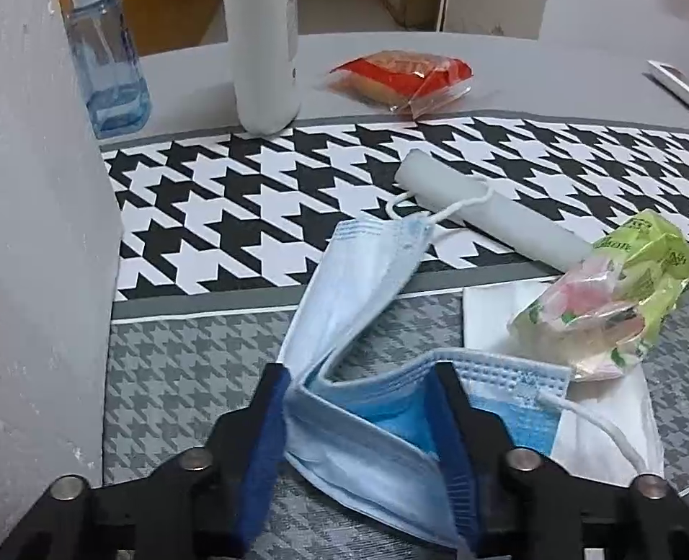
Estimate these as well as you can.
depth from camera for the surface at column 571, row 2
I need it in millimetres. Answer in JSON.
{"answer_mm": 968}

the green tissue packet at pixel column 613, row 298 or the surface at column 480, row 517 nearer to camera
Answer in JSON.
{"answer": "surface at column 480, row 517"}

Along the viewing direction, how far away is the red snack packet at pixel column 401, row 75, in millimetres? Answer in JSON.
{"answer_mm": 252}

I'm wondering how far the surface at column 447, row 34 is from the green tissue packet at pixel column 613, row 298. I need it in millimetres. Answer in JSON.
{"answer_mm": 336}

